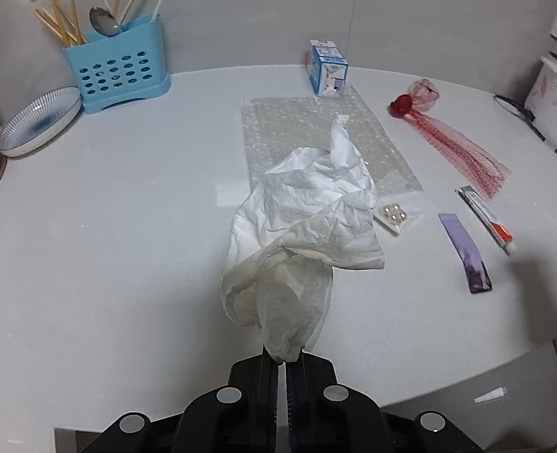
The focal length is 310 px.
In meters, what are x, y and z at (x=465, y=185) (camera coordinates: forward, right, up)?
(0.360, 0.250, 0.062)

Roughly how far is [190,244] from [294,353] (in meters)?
0.214

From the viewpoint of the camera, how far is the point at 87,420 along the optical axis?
18.0 cm

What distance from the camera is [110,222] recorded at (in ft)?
0.979

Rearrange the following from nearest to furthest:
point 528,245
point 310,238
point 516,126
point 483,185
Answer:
point 310,238
point 528,245
point 483,185
point 516,126

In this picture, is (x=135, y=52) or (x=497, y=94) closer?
(x=135, y=52)

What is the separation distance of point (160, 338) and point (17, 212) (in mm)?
291

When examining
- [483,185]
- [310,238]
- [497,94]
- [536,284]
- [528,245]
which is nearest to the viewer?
[310,238]

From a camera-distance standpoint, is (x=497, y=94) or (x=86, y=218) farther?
(x=497, y=94)

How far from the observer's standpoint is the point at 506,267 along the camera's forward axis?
0.285 metres

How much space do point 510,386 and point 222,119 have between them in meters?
0.470

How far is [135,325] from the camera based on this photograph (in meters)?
0.235

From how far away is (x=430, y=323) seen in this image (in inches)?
9.66

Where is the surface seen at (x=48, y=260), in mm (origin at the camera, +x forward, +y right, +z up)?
(267, -251, -29)

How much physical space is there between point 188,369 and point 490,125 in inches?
25.01

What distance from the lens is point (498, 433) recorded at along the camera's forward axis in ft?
0.589

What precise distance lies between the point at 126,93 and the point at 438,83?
0.609 metres

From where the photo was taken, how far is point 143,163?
352 millimetres

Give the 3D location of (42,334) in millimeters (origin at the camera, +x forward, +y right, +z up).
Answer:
(219, -228, -96)

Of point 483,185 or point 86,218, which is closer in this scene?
point 86,218

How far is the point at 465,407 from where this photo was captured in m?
0.198

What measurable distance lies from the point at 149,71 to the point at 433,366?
1.761 ft

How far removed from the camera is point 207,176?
339mm
